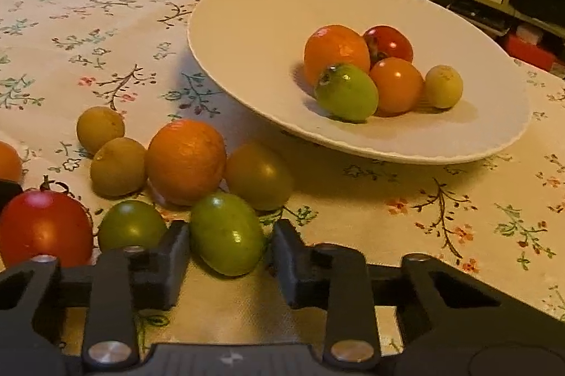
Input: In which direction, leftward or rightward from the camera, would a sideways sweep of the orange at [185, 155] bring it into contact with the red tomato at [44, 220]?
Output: leftward
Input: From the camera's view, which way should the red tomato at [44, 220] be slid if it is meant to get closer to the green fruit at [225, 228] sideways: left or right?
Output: right
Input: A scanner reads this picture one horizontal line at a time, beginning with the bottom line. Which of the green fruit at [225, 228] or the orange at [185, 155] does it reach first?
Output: the green fruit
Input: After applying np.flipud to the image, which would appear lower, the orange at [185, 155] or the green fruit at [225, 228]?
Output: the orange
